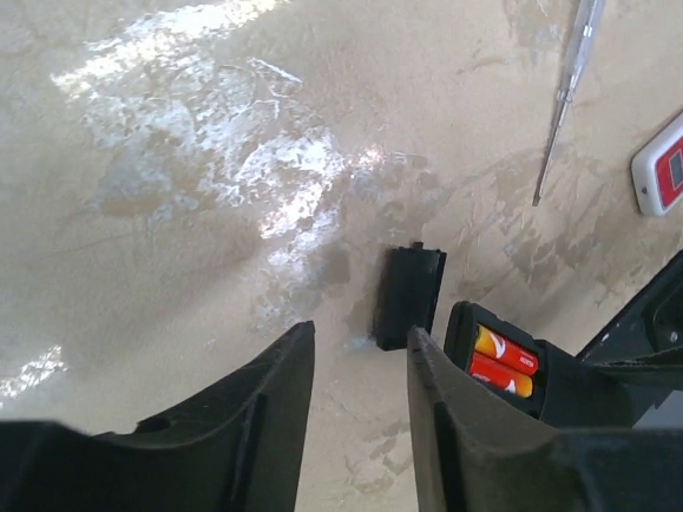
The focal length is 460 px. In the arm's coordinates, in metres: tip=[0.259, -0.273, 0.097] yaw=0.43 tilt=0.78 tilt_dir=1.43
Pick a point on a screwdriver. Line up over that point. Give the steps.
Screwdriver: at (591, 19)
Spot straight below the gripper: (281, 276)
Error right in the picture: about 0.201 m
Error up in the picture: about 0.142 m
Picture right, in the arm's axes = (cos(yaw), sin(yaw)) = (cos(0.43), sin(0.43)) = (0.909, 0.417)
Picture up, in the arm's axes = (-sin(yaw), cos(yaw)) = (-0.417, 0.909)
Move = error right * picture right + error up * picture up = 0.201 * (0.909, 0.417) + 0.142 * (-0.417, 0.909) = (0.123, 0.213) m
New position = tip + move = (0.259, -0.273) + (0.123, 0.213) = (0.382, -0.060) m
Distance to move = sqrt(0.123^2 + 0.213^2) = 0.246 m
Lined up before the move (within 0.02 m)? 0.246 >= 0.02, so no
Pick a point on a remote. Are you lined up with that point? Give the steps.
Remote: at (675, 161)
Spot straight below the gripper: (281, 276)
Error right in the picture: about 0.294 m
Error up in the picture: about 0.056 m
Picture right, in the arm's axes = (cos(yaw), sin(yaw)) = (cos(0.43), sin(0.43)) = (0.909, 0.417)
Picture up, in the arm's axes = (-sin(yaw), cos(yaw)) = (-0.417, 0.909)
Move = error right * picture right + error up * picture up = 0.294 * (0.909, 0.417) + 0.056 * (-0.417, 0.909) = (0.244, 0.174) m
New position = tip + move = (0.259, -0.273) + (0.244, 0.174) = (0.503, -0.099) m
Distance to move = sqrt(0.244^2 + 0.174^2) = 0.300 m
Lined up (within 0.02 m)? 0.300 >= 0.02, so no
